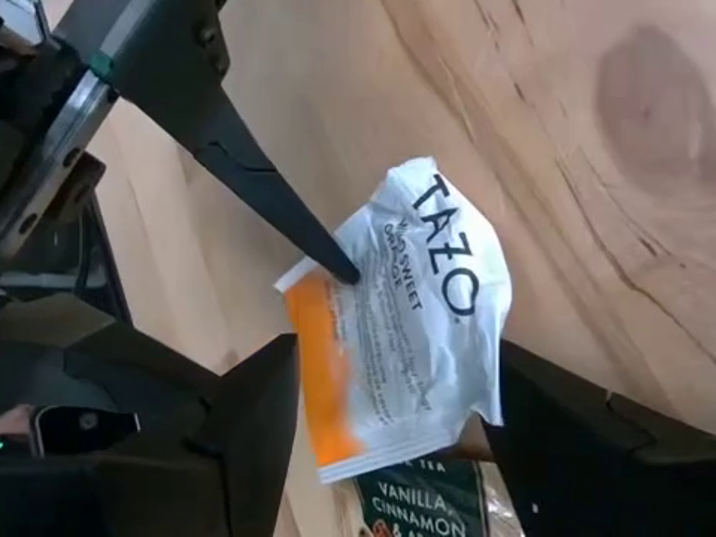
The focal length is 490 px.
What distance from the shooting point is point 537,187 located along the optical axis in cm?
8.3

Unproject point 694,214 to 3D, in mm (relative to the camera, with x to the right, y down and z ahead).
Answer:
(47, -8, 68)

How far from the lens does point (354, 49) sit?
0.109m

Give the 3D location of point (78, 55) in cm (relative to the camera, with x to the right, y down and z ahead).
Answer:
(-6.3, -4.8, 10.6)

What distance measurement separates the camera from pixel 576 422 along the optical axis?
6.8 cm

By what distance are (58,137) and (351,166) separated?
69 millimetres

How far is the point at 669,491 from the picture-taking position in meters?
0.052

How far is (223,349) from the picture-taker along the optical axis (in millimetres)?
166

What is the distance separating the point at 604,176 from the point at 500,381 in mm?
40

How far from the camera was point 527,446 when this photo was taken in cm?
8.2

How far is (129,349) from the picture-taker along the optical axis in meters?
0.122

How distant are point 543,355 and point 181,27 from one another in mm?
102

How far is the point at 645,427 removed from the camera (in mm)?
64

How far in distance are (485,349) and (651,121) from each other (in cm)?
4.7

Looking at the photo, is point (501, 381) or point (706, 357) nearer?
point (706, 357)

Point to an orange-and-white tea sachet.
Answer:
(437,328)

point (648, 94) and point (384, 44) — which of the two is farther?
point (384, 44)

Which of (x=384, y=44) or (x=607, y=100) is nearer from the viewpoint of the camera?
(x=607, y=100)
